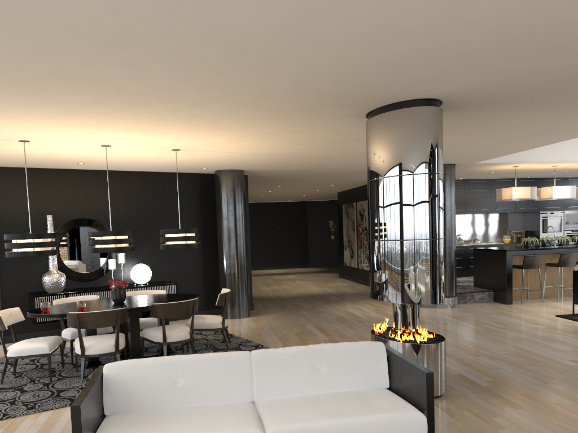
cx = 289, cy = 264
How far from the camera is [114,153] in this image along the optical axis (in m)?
6.80

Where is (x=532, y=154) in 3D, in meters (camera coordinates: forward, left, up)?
(9.61, -4.70, 2.11)

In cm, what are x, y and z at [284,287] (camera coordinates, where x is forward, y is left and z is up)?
(1394, 13, -65)

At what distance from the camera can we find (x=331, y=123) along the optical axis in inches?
209

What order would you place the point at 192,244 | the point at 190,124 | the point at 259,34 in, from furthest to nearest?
the point at 192,244 → the point at 190,124 → the point at 259,34

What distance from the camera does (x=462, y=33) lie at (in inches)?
115

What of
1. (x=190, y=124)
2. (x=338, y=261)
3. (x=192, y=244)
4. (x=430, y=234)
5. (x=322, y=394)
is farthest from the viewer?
(x=338, y=261)

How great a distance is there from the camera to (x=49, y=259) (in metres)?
7.70

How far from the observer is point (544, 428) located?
389cm

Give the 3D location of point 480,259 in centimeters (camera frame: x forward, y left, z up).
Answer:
(1051, -404, 11)

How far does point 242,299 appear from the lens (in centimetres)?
922

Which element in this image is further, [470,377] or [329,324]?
[329,324]

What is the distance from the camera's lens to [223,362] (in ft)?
10.9

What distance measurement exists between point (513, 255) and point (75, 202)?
26.4 ft

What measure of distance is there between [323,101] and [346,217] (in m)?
10.7

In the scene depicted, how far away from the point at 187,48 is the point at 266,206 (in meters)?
17.1

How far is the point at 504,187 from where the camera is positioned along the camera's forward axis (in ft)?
42.5

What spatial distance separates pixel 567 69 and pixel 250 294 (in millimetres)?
7298

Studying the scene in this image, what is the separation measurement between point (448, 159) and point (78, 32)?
23.4 ft

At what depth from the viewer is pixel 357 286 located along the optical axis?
44.6ft

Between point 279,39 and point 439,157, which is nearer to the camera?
point 279,39

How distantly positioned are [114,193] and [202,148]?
106 inches
